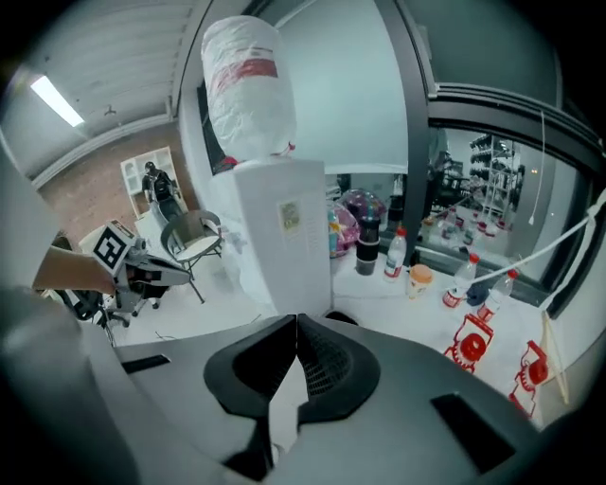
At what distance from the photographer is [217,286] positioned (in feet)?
3.914

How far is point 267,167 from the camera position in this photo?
0.291 meters

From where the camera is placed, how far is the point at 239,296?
106.7 centimetres

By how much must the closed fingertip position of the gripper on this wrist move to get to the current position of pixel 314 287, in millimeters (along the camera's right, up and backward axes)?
(49, -118, -429)

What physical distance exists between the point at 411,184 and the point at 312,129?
0.639 meters

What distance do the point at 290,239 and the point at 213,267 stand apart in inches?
59.06

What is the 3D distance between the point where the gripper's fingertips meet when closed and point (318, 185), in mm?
375

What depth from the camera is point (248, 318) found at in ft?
2.878

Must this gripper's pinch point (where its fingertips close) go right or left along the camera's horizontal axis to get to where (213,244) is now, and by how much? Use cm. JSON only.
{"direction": "left", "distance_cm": 73.2}

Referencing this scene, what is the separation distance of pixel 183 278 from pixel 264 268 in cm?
18.5

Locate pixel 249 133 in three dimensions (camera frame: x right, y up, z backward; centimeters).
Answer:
(-13.1, 26.6, -28.4)

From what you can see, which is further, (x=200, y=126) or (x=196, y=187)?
(x=196, y=187)

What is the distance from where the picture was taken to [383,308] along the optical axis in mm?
495

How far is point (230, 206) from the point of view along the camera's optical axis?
320mm

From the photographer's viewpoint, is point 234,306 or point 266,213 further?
point 234,306

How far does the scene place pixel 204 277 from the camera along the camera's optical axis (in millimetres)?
1337

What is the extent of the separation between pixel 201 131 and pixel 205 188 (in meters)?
0.921

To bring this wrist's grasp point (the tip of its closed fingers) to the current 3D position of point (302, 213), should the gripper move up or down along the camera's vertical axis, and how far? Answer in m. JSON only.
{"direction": "up", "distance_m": 0.135}

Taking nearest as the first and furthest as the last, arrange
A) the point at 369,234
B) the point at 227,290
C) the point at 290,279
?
1. the point at 290,279
2. the point at 369,234
3. the point at 227,290

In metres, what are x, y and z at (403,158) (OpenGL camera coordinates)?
(0.445, 0.376, -0.507)

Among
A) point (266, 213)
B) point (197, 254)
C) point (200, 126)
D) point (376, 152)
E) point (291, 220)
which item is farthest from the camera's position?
point (200, 126)

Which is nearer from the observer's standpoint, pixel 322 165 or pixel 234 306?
pixel 322 165

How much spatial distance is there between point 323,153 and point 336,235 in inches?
20.51

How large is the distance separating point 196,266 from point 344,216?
182.5 cm

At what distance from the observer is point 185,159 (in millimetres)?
2132

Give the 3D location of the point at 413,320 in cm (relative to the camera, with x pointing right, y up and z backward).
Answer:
(40.7, -29.0, -41.8)

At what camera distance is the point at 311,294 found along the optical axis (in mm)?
534
